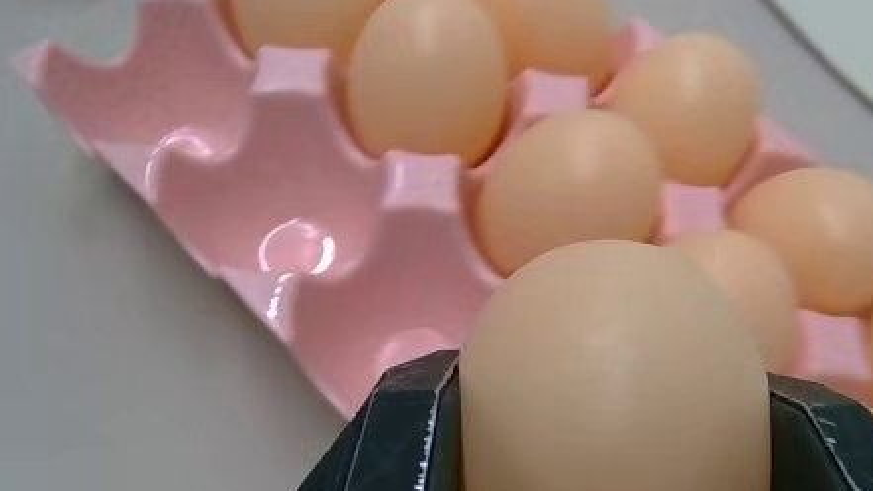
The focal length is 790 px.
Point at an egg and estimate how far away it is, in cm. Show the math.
Pixel: (614, 450)
Opposite edges: (464, 461), (769, 452)
Span in pixels = sqrt((769 - 464)**2 + (461 - 452)**2) = 305 px
Real span ~ 3.3 cm
Distance from the camera = focal length * real span / span in pixels = 790 * 3.3 / 305 = 8.5 cm
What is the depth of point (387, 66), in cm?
18.4
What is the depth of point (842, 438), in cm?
7.6
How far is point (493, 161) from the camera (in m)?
0.186
